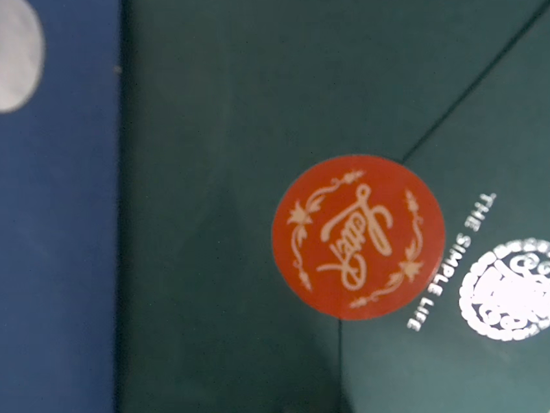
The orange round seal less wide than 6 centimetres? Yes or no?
Yes

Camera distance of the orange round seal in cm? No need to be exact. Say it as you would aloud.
Eight centimetres

